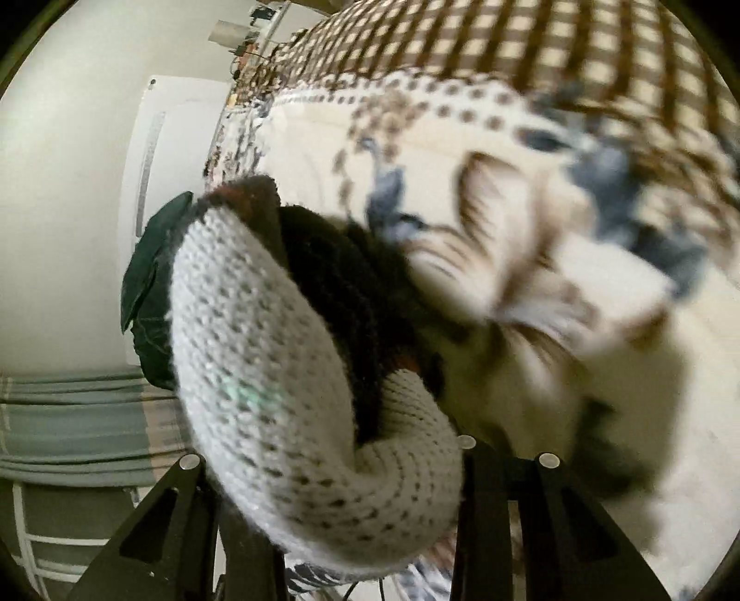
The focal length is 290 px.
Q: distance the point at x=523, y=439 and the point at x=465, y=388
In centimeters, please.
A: About 4.5 cm
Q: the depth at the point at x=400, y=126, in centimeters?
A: About 17.7 cm
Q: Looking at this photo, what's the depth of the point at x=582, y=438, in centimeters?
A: About 9.7 cm
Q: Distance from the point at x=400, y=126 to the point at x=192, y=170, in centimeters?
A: About 133.0 cm
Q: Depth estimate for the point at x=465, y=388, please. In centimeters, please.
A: About 15.2 cm
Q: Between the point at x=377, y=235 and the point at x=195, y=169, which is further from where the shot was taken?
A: The point at x=195, y=169
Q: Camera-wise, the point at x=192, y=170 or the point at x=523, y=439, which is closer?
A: The point at x=523, y=439
